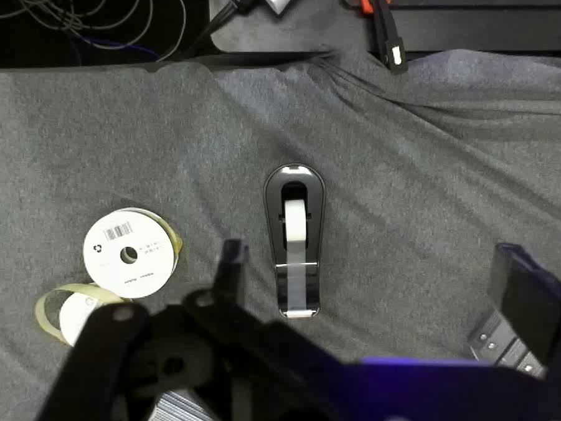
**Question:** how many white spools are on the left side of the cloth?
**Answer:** there are two white spools.

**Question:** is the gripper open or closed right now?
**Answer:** the gripper looks open, with its two fingers spread wide apart.

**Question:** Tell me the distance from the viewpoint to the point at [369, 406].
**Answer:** 7.3 cm.

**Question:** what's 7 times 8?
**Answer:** it's 56

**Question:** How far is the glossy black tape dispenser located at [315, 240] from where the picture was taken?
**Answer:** 47.1 cm.

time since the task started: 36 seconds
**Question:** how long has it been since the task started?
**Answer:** 36 seconds

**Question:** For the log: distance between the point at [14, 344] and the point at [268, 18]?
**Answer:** 47.6 cm.

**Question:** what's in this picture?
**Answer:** a robot gripper hovers over a grey cloth holding a black tape dispenser and white spools of ribbon, with some cables and dark gear along the top edge.

